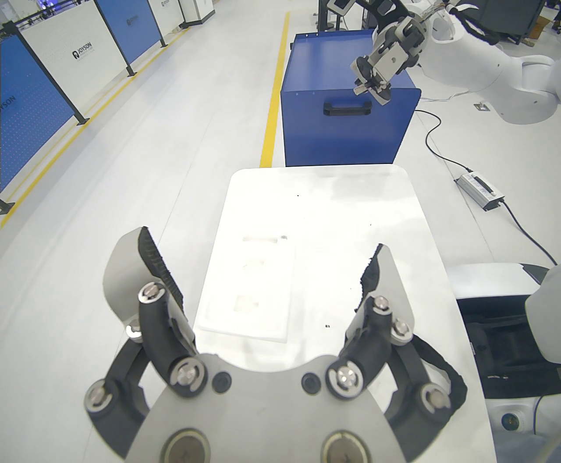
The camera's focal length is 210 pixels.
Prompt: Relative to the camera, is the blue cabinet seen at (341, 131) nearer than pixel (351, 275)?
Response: Nope

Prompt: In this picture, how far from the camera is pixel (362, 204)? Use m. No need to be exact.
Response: 0.63 m

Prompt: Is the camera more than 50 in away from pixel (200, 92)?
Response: Yep

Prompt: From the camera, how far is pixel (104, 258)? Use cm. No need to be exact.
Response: 138 cm

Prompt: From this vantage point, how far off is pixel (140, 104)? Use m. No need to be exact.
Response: 2.66 m

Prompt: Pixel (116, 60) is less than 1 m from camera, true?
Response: Nope

